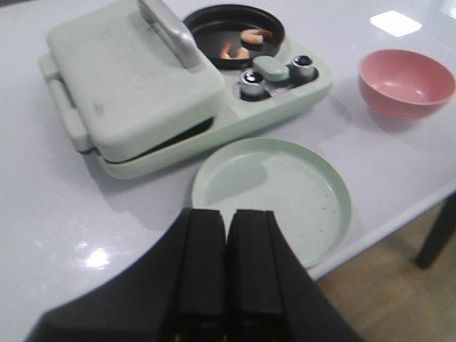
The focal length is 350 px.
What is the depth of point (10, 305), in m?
0.348
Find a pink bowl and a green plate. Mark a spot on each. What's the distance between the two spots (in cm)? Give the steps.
Pink bowl: pixel (404, 85), depth ≈ 56.7 cm
Green plate: pixel (261, 174), depth ≈ 45.3 cm
Difference in the image plane ≈ 27.6 cm
Depth difference = 56.7 - 45.3 = 11.4 cm
Distance = √(difference in the image plane² + depth difference²) = √(27.6² + 11.4²) = 29.9 cm
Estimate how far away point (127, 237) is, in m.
0.397
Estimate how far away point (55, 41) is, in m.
0.479
